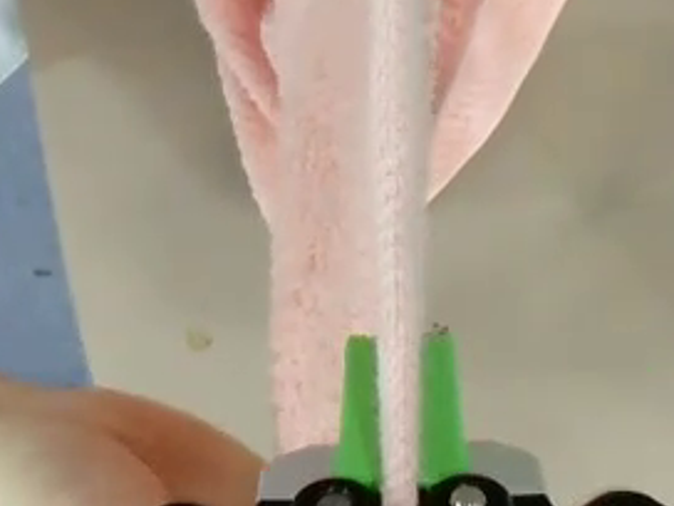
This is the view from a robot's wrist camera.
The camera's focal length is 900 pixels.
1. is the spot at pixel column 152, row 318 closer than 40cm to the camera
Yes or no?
No.
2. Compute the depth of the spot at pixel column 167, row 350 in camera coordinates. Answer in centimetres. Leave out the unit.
66.6
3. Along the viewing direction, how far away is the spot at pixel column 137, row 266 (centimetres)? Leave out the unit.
64.4
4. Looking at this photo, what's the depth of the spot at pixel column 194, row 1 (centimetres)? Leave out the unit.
55.0
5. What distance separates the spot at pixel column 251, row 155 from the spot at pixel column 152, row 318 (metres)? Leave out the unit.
0.162
